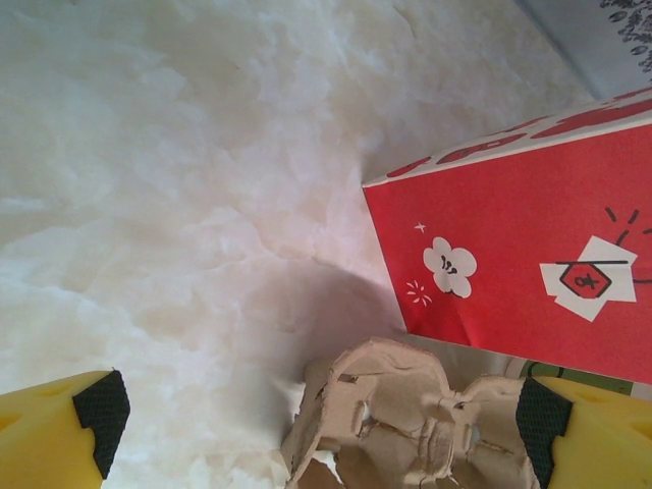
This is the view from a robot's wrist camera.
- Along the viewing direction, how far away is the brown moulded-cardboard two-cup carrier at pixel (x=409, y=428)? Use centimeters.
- 24.6 cm
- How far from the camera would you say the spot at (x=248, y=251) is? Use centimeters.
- 21.7 cm
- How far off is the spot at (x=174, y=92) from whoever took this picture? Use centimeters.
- 19.9 cm
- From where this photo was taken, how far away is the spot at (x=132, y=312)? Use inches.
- 7.2 in
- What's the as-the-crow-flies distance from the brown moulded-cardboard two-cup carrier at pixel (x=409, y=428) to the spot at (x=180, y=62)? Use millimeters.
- 244 mm
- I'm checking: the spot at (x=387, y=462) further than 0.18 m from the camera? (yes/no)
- yes
